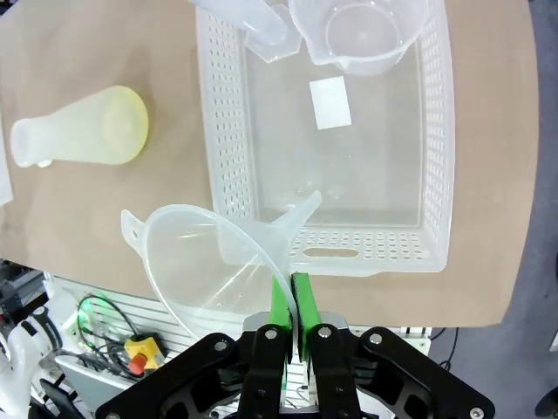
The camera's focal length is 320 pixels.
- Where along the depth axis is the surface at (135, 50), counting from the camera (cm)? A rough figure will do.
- I'd say 35 cm.
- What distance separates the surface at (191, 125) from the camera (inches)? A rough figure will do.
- Roughly 14 in.
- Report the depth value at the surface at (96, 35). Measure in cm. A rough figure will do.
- Depth: 35 cm.
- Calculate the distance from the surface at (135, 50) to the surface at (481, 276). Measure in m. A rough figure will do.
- About 0.52 m.
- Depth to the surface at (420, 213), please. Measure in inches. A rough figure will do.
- About 13 in.
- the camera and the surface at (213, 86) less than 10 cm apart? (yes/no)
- No
